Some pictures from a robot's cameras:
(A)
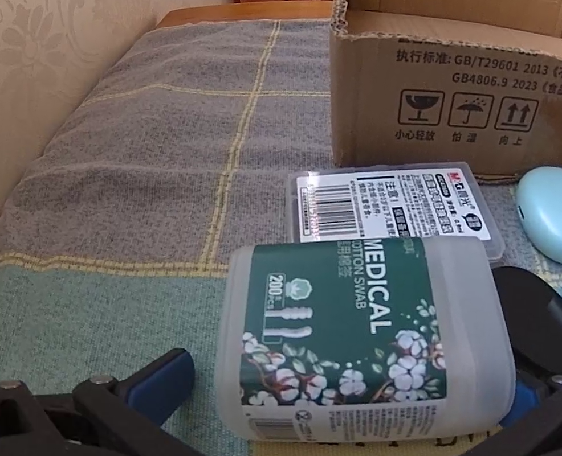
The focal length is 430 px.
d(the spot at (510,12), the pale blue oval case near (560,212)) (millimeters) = 296
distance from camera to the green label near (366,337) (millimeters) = 111
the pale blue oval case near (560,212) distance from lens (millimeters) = 165
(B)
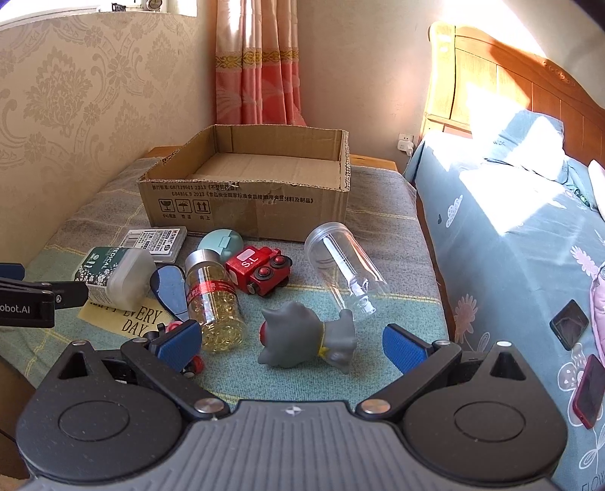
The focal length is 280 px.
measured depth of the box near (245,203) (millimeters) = 305
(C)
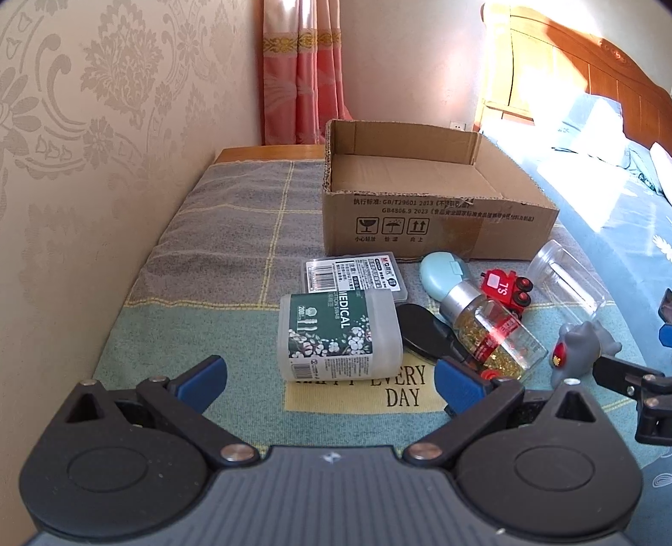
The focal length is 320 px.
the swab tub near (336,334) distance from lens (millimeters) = 208
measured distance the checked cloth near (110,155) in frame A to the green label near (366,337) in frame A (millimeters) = 191
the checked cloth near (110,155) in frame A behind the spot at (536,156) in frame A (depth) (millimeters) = 44
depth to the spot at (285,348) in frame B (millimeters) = 204
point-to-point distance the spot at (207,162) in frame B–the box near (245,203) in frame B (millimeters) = 233
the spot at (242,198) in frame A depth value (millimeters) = 212
